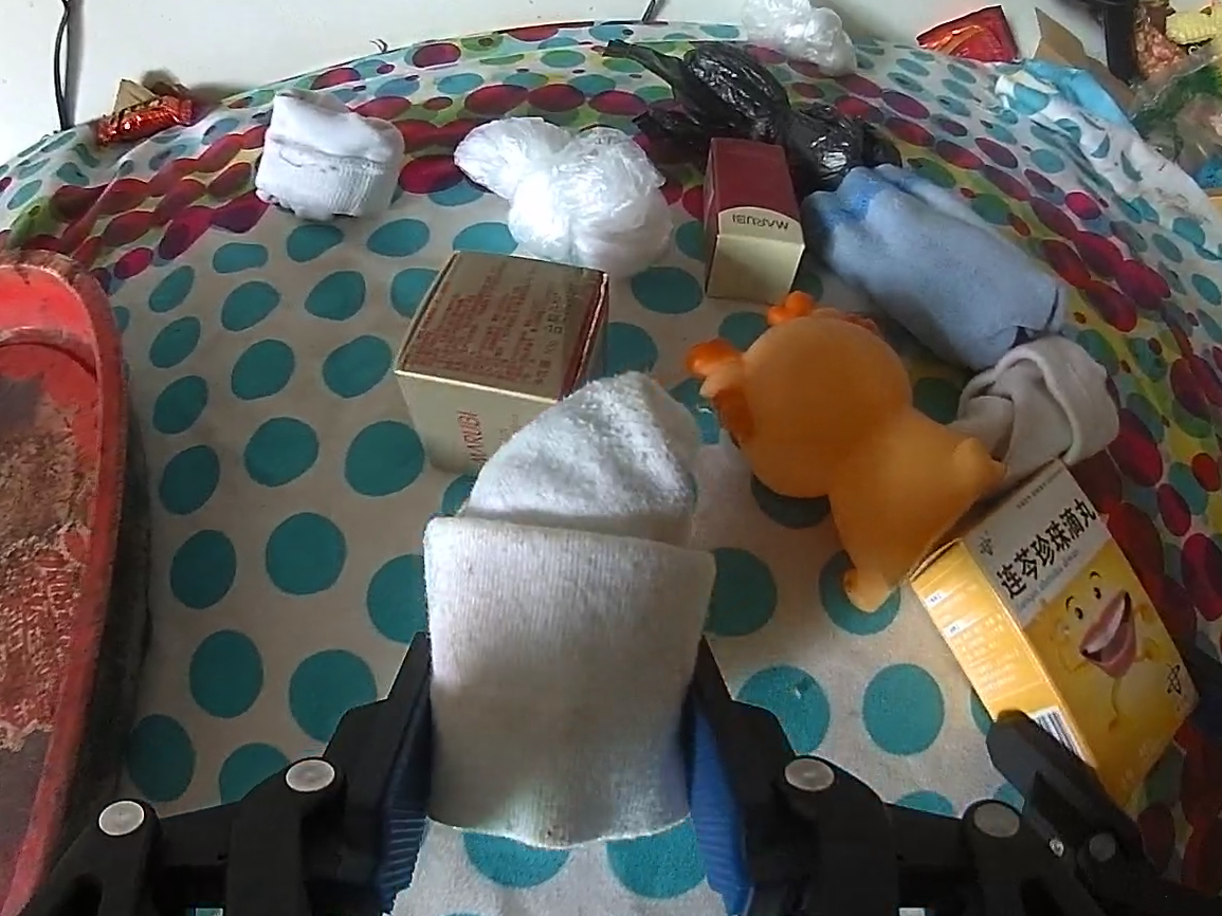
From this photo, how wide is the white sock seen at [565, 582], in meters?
Approximately 0.044 meters.
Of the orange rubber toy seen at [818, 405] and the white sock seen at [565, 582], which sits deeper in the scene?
The orange rubber toy.
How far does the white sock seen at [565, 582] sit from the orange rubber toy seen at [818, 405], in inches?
Approximately 3.4 inches.
